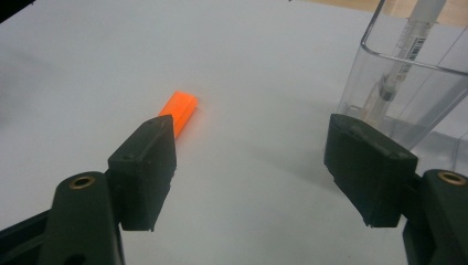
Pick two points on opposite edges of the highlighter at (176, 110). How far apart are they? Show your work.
Physical span ≈ 2.5 cm
Edges: (166, 104), (189, 119)
Span in the image = √((189 - 166)² + (119 - 104)²) = 27 px
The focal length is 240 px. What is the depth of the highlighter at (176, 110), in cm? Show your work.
Distance from the camera = focal length · physical span / span in the image = 240 · 2.5 / 27 = 22.2 cm
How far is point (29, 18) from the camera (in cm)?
36.8
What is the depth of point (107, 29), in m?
0.32
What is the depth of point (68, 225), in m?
0.05
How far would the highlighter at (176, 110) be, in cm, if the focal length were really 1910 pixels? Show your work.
Distance from the camera = focal length · physical span / span in the image = 1910 · 2.5 / 27 = 176.9 cm
